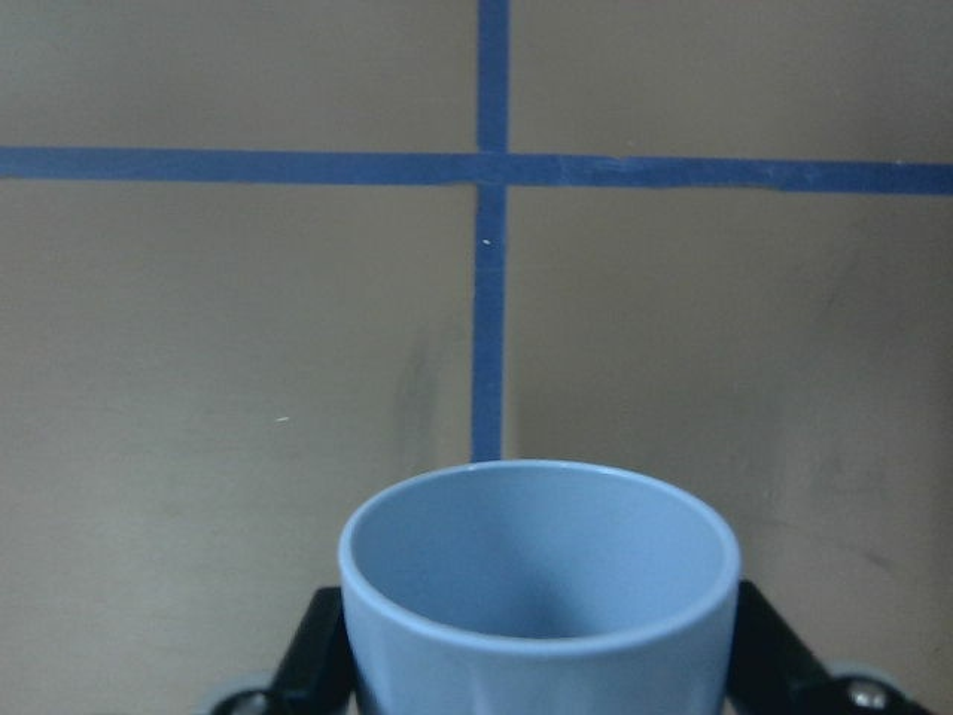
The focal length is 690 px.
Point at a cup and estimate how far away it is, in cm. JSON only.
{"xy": [521, 587], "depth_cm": 16.8}
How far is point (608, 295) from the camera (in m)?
0.220
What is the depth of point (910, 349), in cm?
22.2
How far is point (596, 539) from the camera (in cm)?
16.8
